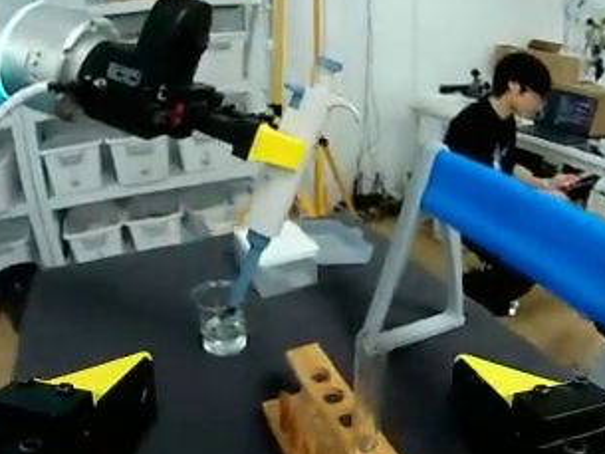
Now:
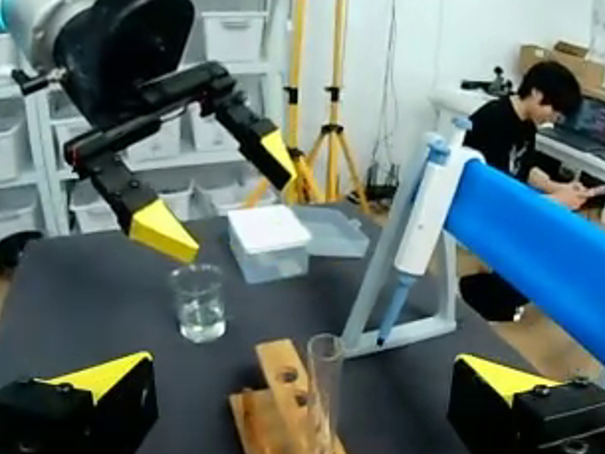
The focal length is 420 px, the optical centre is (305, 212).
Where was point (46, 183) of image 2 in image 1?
[38, 214]
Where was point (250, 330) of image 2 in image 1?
[273, 339]
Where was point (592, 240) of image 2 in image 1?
[585, 226]
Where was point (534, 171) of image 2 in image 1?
[517, 168]
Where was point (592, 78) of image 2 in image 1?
[567, 73]
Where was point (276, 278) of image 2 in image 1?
[289, 289]
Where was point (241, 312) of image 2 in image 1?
[260, 324]
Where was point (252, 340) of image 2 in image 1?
[280, 347]
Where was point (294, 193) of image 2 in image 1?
hidden
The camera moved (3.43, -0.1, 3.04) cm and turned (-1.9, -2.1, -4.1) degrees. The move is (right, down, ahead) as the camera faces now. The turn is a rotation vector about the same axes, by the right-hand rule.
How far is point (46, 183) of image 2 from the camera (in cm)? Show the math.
In image 1: (38, 214)
Lens distortion: too large to triangulate
Depth by eye ~ 168.1 cm
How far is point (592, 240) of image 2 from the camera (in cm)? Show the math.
In image 1: (585, 226)
Lens distortion: too large to triangulate
Depth by eye ~ 22.5 cm
